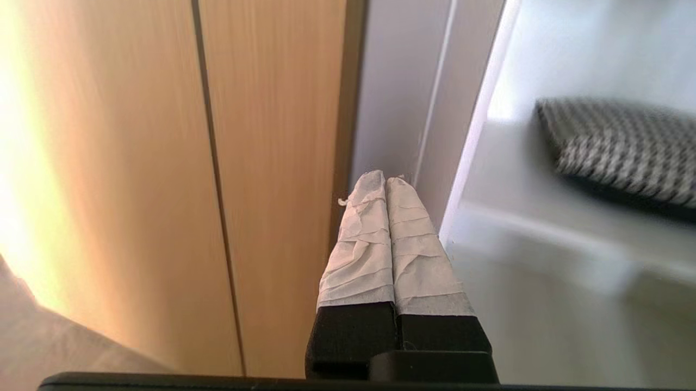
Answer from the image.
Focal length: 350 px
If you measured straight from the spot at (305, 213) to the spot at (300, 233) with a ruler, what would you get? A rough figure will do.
42 mm
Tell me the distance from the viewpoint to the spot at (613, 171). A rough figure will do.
583 mm
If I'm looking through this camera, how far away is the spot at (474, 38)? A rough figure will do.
402 mm
